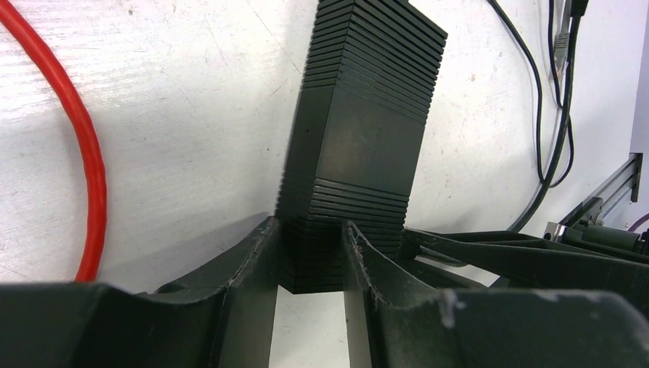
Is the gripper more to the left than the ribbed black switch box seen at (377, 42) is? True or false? True.
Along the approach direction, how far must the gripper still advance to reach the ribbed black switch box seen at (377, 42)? 59 millimetres along the approach axis.
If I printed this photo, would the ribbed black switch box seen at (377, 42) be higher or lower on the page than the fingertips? In the photo, the ribbed black switch box seen at (377, 42) appears higher than the fingertips.
